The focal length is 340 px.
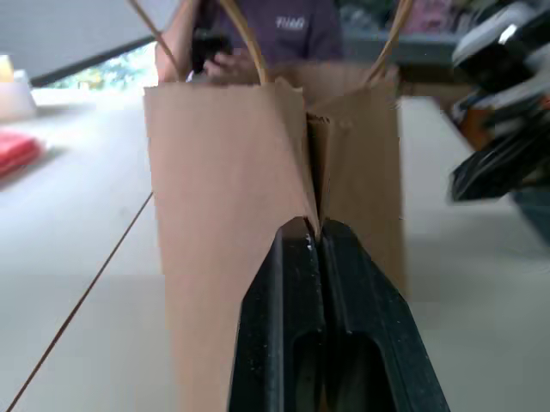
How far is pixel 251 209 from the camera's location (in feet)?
0.337

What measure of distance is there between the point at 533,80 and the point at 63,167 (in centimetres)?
47.6

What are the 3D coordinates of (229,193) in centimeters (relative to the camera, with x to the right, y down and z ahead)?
(-1.5, -0.4, 11.0)

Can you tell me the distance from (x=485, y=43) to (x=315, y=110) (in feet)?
0.584

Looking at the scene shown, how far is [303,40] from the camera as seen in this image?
0.960 metres

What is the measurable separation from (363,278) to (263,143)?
0.154 ft

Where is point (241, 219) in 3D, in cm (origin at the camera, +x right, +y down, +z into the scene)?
(-1.0, 0.4, 10.8)

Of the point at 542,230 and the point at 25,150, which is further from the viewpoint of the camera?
the point at 25,150

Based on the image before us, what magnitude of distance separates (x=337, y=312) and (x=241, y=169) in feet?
0.184

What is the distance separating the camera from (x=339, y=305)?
62 mm

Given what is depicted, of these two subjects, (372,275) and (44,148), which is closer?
(372,275)

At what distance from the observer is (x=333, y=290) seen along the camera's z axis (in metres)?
0.065

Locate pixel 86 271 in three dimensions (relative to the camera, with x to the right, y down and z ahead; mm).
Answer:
(-156, 55, 279)

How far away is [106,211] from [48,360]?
0.163 meters

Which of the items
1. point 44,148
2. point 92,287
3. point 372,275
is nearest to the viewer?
point 372,275

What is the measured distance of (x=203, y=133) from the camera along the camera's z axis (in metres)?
0.118

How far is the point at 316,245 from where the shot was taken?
8.0 cm

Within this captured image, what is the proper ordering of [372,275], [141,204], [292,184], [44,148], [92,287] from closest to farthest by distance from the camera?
[372,275] < [292,184] < [92,287] < [141,204] < [44,148]

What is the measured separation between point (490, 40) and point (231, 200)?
7.88 inches

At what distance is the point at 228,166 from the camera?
10.9 cm

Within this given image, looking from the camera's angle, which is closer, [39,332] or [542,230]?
[39,332]

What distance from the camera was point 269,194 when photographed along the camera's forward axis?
9.6 cm

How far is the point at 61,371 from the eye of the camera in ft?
0.687
